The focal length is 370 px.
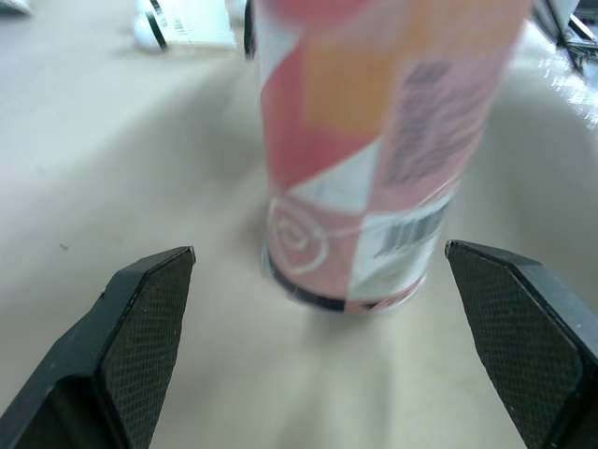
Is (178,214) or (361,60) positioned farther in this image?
(178,214)

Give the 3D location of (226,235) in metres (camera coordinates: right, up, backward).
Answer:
(-0.028, -0.004, -0.140)

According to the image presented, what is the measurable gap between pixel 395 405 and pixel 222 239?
8.0cm

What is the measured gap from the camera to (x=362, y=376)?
0.339 ft

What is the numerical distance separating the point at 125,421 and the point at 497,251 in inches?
3.25

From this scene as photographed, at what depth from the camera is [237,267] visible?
129mm

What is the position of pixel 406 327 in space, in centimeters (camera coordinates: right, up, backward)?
(3.3, -3.2, -11.4)

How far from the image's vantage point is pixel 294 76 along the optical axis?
0.072 m

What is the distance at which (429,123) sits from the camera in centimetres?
7.4

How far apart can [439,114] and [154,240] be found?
0.108 metres

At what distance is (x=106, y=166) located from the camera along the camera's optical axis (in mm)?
169

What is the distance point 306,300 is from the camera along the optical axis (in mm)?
121

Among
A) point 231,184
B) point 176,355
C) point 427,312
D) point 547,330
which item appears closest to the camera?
point 547,330

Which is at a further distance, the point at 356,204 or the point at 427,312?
the point at 427,312

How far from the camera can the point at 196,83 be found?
0.235m

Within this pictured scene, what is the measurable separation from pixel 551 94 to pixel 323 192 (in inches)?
9.41

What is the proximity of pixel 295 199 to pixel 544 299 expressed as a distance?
58 mm

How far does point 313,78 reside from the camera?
0.070 m

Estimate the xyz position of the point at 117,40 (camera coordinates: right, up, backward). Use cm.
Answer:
(-14.3, 14.4, -28.4)

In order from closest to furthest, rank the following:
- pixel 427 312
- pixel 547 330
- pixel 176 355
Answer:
pixel 547 330
pixel 176 355
pixel 427 312

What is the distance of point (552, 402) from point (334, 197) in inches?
2.25

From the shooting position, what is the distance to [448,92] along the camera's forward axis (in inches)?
2.73

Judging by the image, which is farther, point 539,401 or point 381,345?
point 381,345
